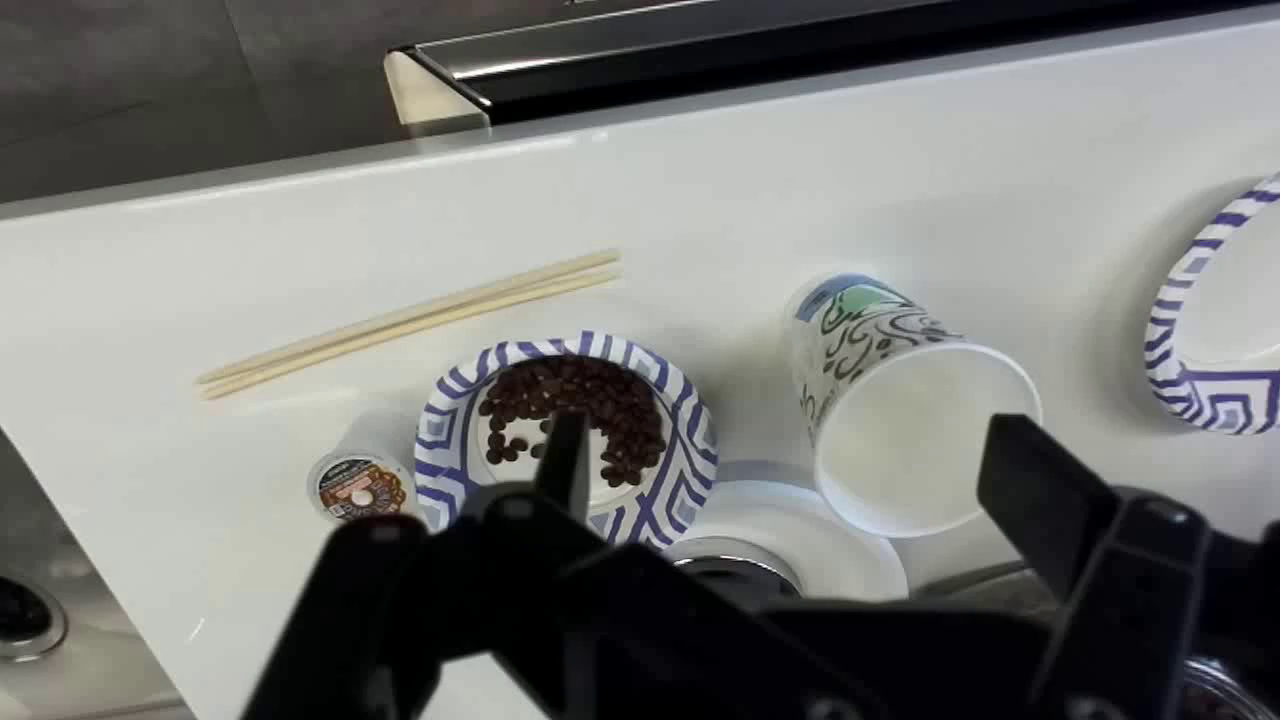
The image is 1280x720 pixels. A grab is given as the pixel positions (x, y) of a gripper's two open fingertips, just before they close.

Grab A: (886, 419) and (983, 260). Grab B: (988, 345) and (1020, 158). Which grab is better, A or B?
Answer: A

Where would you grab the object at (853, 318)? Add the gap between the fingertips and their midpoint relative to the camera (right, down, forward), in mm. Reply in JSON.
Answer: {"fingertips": [[774, 454], [964, 476]], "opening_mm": 88, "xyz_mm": [98, 44, 318]}

